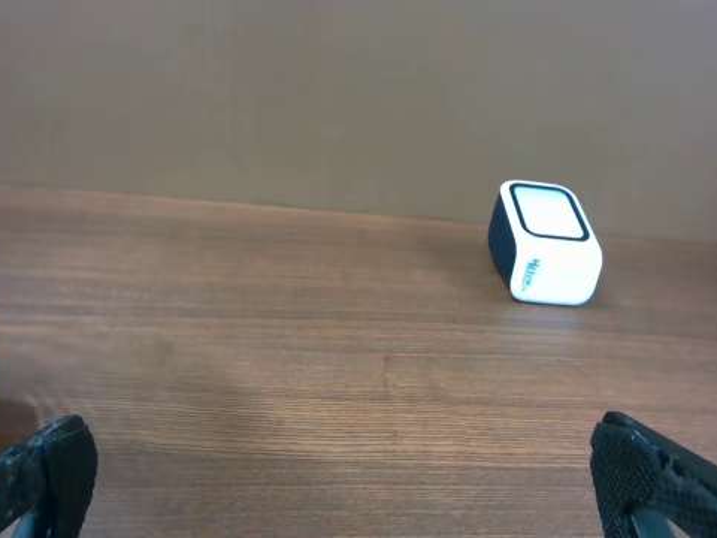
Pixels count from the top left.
Q: How far is the scanner at (547, 244) from me, looking through this camera in cm?
A: about 47.3 cm
Q: Estimate the camera's range to the spot at (711, 435). Answer in cm.
A: about 36.3 cm
Q: Work out how far the spot at (690, 66) is from the camera's viewpoint. Answer in cm.
A: about 57.3 cm
Q: If you measured from the camera, would the spot at (330, 265) or the spot at (677, 420) be closer?
A: the spot at (677, 420)
Q: In terms of distance from the camera, does the spot at (284, 302) exceed the spot at (611, 290)? Answer yes or no.
A: no
